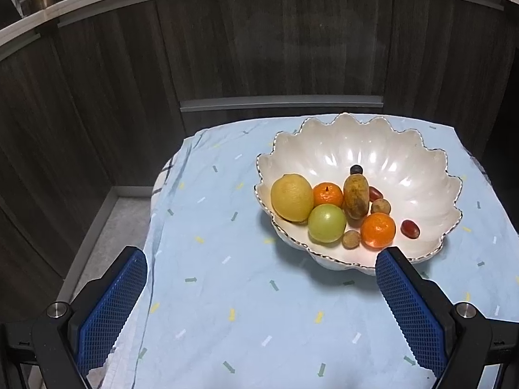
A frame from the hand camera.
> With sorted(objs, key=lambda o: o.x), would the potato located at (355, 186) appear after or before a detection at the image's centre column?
after
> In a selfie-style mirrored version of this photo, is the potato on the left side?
yes
